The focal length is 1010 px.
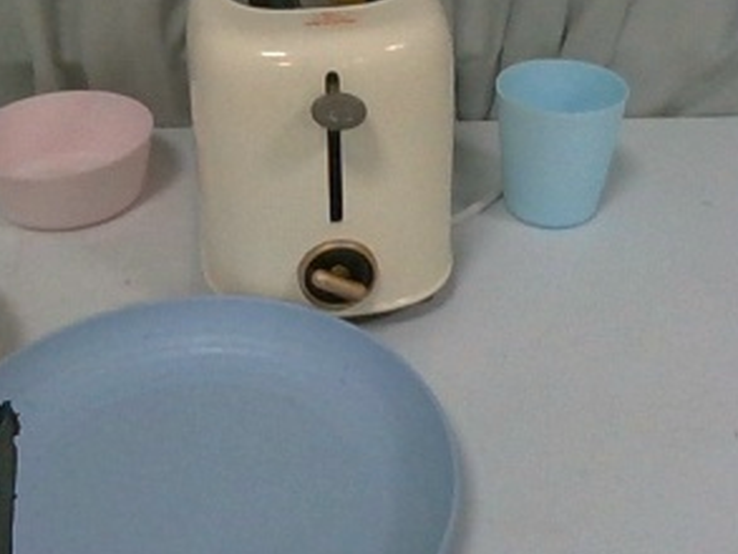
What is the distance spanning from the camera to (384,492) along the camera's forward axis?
42.5 cm

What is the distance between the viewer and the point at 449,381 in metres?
0.496

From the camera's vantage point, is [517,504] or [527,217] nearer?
[517,504]

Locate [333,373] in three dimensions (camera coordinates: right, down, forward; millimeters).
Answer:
(-17, 45, 477)

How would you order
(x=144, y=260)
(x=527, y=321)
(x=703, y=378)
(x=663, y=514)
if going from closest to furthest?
(x=663, y=514) → (x=703, y=378) → (x=527, y=321) → (x=144, y=260)

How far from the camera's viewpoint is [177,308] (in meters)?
0.495

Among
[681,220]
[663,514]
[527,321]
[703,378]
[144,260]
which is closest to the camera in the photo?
[663,514]

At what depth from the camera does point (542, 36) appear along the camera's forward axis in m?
0.658

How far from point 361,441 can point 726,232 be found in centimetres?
28.2

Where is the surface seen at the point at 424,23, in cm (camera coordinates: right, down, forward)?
(2.5, -11.8, 45.9)

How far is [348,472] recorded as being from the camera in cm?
43.7

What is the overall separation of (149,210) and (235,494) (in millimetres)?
244

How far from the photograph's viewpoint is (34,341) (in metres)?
0.469

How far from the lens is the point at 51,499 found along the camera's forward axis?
423 millimetres

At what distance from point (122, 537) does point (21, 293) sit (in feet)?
0.634

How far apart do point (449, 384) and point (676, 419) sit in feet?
0.344

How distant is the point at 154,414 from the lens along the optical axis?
46.5 cm

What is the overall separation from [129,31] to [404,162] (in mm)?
261

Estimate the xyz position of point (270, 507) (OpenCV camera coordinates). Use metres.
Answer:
(-0.041, 0.094, 0.423)

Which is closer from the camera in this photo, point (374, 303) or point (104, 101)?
point (374, 303)

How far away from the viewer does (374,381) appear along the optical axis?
1.529ft

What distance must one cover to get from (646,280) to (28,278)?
1.132 ft

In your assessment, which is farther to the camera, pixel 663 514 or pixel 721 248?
pixel 721 248
